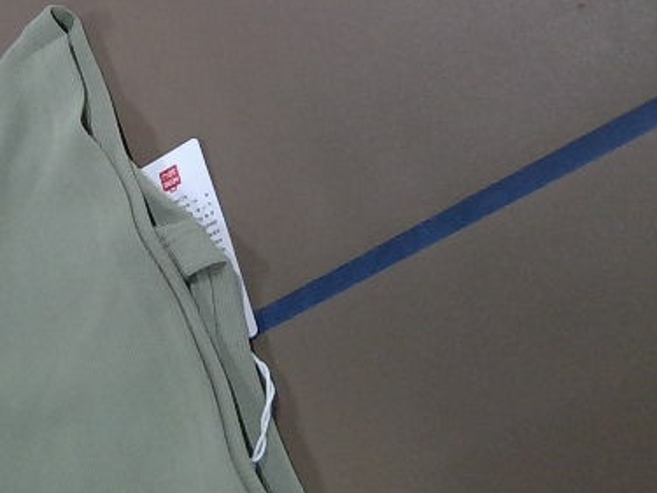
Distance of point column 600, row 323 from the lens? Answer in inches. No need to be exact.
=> approx. 12 inches
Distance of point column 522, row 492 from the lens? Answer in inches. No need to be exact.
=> approx. 12 inches
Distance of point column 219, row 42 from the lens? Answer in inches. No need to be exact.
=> approx. 15 inches
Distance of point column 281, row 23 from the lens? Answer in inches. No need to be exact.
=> approx. 15 inches
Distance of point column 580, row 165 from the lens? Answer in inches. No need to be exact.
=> approx. 12 inches
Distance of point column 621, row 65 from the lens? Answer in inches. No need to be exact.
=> approx. 12 inches
